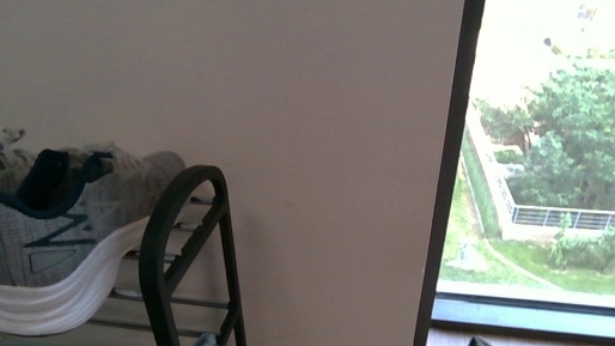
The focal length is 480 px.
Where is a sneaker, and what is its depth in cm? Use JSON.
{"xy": [56, 237], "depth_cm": 34.3}
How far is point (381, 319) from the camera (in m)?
0.667
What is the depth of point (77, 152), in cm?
40.8
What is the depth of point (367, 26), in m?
0.472
